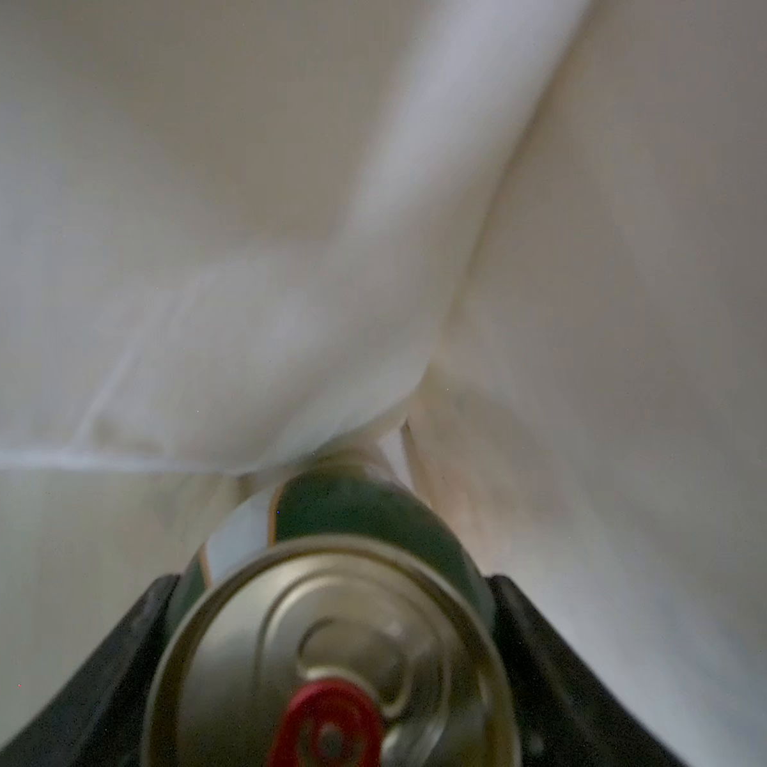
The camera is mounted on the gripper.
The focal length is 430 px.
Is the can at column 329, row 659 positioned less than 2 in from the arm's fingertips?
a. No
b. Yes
b
